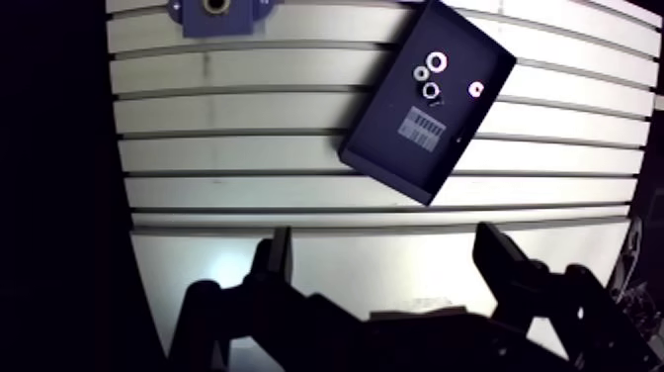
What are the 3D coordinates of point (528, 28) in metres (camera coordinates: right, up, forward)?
(0.261, 0.200, 0.387)

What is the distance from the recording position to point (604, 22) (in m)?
0.378

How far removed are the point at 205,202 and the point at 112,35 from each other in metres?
0.239

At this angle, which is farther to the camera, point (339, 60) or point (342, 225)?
point (342, 225)

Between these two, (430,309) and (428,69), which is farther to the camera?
(430,309)

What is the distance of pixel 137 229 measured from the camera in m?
0.468

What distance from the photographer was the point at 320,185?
459 millimetres

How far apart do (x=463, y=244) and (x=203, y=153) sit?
0.362 meters

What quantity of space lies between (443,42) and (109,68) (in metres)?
0.393

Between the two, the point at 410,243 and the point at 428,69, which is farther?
the point at 410,243

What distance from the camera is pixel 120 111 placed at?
410 millimetres

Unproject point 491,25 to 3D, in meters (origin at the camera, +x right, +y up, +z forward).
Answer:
(0.207, 0.196, 0.387)

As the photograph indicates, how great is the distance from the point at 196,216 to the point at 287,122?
169 millimetres

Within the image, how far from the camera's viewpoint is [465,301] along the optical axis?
533mm

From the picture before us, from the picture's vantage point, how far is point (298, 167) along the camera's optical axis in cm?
44.9

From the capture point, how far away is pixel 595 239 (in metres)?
0.501

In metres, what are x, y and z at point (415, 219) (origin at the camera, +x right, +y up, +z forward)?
(0.127, -0.038, 0.483)

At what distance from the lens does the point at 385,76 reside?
0.380 meters

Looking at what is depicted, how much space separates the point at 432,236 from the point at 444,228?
21 mm

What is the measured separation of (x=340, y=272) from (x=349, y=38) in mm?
296

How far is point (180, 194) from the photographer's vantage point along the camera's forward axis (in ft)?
1.492
